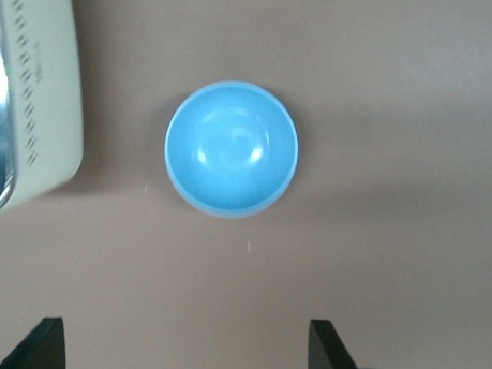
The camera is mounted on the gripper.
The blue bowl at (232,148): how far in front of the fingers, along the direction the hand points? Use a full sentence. In the gripper's forward direction, the gap from the tips to the blue bowl at (232,148) measures 30.0 cm.
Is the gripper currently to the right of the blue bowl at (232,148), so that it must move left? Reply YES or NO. NO
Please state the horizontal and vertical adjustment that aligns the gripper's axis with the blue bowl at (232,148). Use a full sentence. The alignment correction needed for the blue bowl at (232,148) in gripper coordinates is 3.1 cm right and 7.8 cm up.
